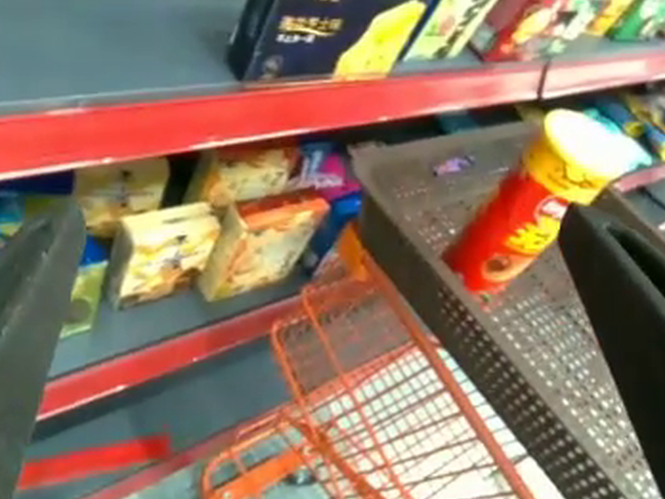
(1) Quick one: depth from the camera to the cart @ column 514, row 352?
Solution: 0.510 metres
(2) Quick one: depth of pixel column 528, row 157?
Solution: 0.502 metres
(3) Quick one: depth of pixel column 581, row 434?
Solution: 0.477 metres
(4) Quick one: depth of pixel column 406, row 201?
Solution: 0.650 metres
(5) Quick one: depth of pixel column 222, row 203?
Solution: 0.750 metres
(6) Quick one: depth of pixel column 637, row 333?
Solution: 0.103 metres
